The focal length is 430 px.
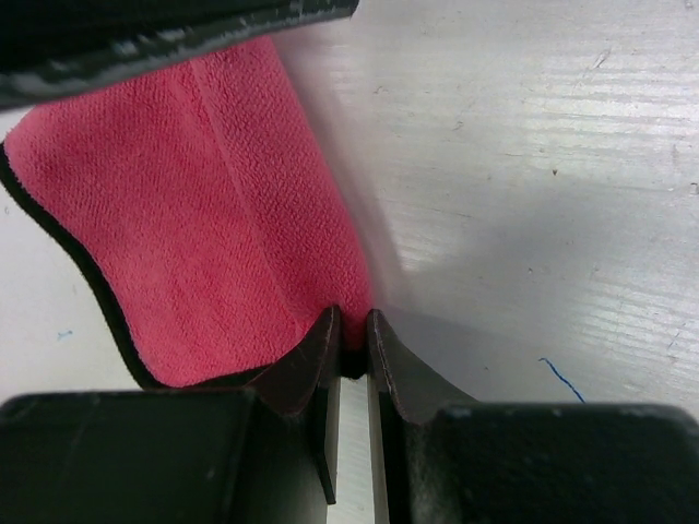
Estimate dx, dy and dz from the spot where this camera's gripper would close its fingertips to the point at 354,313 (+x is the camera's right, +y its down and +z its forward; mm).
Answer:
(0, -2, -1)

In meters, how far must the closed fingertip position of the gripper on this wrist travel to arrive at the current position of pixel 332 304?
0.009

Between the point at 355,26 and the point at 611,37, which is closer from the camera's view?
the point at 611,37

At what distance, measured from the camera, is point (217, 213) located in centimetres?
16.4

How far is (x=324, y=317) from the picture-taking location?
137mm

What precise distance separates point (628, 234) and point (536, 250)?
0.98 inches

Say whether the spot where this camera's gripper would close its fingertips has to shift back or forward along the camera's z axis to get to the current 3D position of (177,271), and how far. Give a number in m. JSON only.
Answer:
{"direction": "forward", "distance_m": 0.027}

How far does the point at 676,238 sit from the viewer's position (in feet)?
0.382

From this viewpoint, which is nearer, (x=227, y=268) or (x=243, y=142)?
(x=243, y=142)

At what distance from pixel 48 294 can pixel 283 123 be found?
0.197 metres

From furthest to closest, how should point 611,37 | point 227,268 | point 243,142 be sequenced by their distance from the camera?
point 227,268, point 243,142, point 611,37

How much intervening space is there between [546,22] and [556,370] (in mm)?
104

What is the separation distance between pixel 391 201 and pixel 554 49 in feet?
0.215

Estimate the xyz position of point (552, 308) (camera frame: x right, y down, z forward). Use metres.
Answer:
(0.060, 0.012, 0.133)

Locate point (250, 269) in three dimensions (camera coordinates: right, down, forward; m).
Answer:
(-0.041, 0.000, 0.163)

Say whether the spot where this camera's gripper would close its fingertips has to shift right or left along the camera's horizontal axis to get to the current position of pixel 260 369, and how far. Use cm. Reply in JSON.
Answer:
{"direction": "left", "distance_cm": 3.7}

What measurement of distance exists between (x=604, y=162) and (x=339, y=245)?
83mm

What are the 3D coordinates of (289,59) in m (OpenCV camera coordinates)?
(-0.025, -0.077, 0.156)

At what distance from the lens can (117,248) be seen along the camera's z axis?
0.597 feet

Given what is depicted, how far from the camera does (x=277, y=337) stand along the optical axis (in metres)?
0.163

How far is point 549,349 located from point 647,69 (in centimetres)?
8.4

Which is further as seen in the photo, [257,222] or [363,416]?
[363,416]

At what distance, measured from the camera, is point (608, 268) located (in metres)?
0.125

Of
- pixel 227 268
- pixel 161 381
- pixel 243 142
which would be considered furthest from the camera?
pixel 161 381

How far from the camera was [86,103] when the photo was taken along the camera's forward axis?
0.161m

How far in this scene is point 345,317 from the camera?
0.149m

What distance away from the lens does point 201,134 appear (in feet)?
0.506
